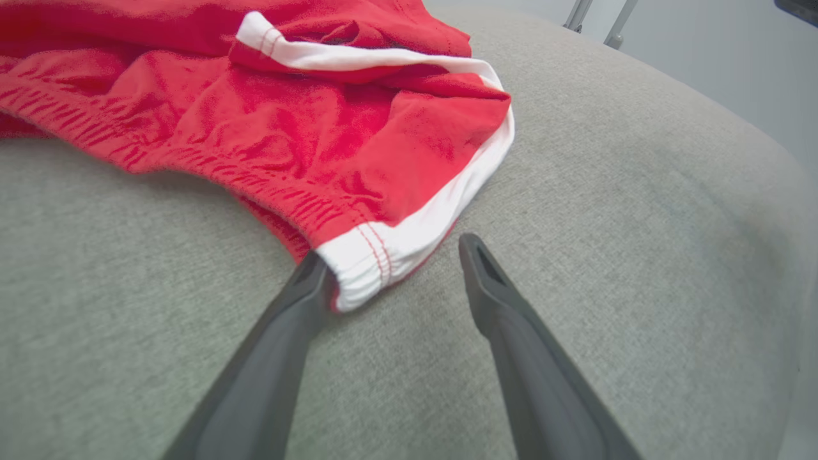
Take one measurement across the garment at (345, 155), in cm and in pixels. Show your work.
Actual size ≈ 16.7 cm
Endpoints: (93, 155), (504, 155)
Size in the image = 504 − 93 = 411 px
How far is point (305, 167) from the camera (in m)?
0.131
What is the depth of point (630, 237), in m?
0.157
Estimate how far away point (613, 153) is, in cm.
20.3
